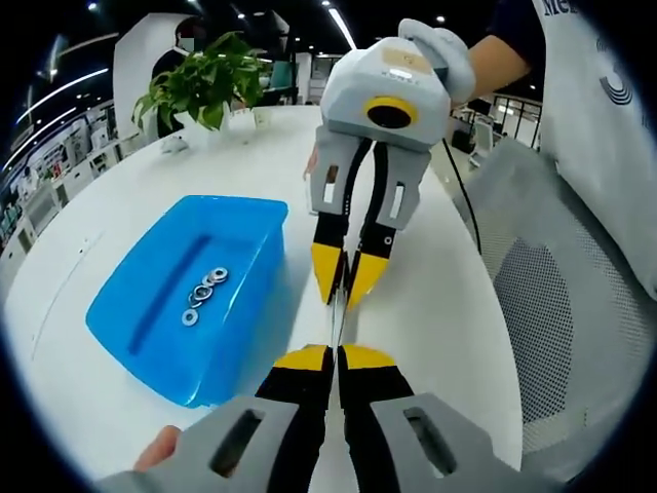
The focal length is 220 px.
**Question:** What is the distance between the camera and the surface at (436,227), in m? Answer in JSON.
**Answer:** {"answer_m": 0.269}

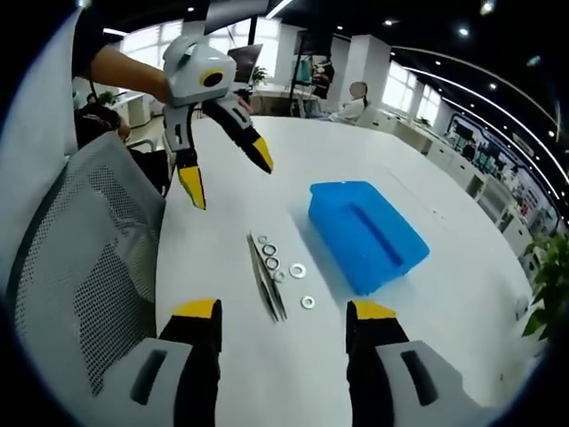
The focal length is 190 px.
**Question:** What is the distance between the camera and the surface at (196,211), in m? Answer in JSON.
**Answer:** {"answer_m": 0.269}

